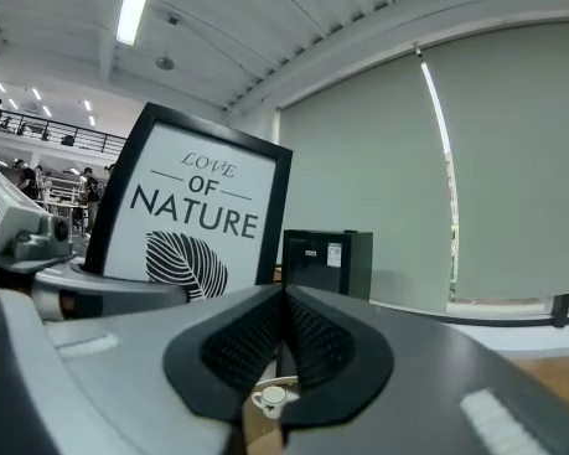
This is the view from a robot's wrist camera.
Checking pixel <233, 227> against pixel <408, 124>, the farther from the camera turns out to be pixel <408, 124>.
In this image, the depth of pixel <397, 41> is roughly 0.92 m.
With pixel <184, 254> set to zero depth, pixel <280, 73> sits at 1.53 m.
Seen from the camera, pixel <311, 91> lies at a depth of 1.67 m.
